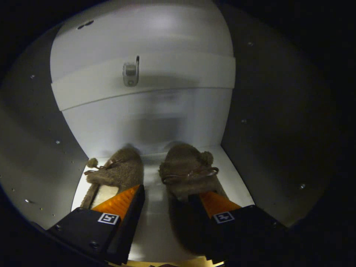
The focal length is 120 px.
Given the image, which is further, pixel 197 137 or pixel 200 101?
pixel 197 137

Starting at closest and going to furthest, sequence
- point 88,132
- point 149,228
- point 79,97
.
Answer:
point 149,228 < point 79,97 < point 88,132

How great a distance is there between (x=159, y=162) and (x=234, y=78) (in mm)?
235

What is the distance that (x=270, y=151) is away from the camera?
12.8 cm

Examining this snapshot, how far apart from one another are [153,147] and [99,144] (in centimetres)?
12.4

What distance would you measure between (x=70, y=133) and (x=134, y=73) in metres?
0.203

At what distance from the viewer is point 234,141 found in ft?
0.711

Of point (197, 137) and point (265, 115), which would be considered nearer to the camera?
point (265, 115)

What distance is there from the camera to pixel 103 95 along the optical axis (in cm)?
16.4

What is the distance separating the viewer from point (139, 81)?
0.536 ft

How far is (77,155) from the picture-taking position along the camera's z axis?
206 millimetres

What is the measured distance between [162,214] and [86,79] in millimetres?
274

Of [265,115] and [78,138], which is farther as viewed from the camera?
[78,138]

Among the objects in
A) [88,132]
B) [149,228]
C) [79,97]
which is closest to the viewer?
[149,228]

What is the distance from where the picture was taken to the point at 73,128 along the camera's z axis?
187mm

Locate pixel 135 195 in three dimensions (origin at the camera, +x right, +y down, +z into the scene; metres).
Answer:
(-0.045, 0.077, 0.110)

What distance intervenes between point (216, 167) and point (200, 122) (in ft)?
0.348

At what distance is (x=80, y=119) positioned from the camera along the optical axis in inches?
7.05

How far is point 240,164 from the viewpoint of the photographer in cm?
20.1

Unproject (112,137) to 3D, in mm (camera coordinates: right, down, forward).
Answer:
(-133, 9, 222)

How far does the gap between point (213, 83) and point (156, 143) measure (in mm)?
172

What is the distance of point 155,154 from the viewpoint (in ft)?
0.863

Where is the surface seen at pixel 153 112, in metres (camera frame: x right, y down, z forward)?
(-0.042, -0.042, 0.203)
